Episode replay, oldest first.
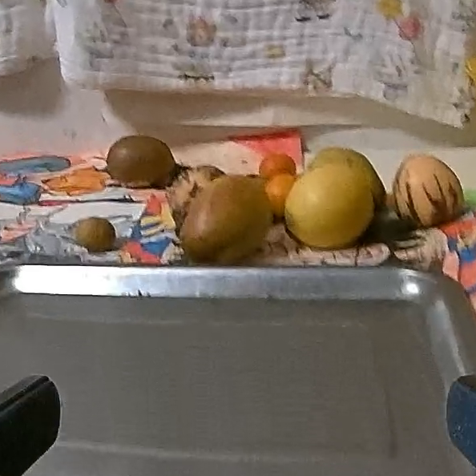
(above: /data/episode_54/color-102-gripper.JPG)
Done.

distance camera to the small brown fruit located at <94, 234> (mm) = 430
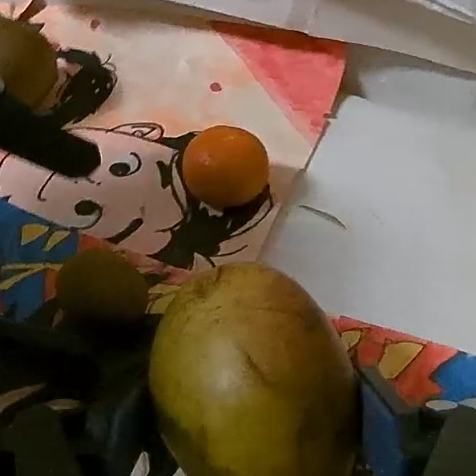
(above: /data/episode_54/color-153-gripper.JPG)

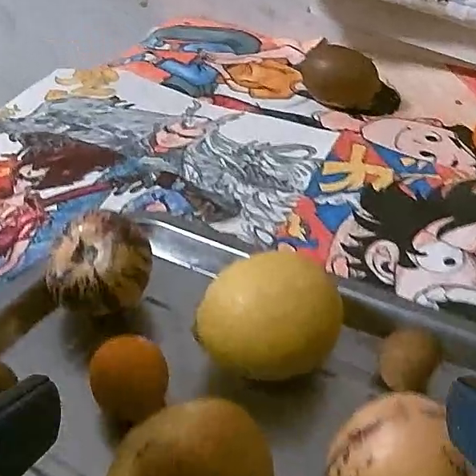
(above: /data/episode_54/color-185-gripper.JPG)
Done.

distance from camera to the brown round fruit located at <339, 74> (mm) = 464
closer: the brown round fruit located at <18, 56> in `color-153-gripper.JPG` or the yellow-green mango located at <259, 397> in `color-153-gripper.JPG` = yellow-green mango
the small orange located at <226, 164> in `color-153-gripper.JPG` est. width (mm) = 35
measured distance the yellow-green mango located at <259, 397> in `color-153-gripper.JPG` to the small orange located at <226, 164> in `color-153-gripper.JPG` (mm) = 125
